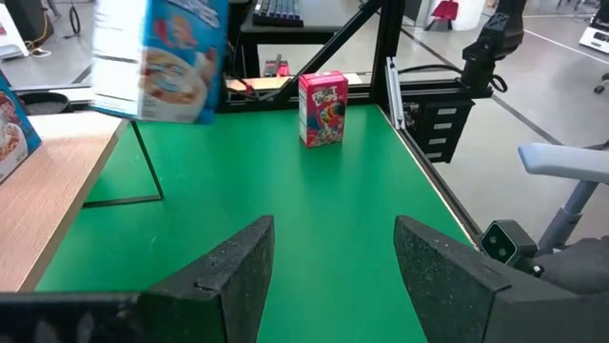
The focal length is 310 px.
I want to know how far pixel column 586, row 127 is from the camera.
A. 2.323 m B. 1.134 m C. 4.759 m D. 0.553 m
A
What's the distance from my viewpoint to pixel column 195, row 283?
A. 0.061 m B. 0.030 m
A
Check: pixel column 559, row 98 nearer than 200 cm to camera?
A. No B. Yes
A
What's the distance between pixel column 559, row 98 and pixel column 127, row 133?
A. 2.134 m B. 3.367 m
B
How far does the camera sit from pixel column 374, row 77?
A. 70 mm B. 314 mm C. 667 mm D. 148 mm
C
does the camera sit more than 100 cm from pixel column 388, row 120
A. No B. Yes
A
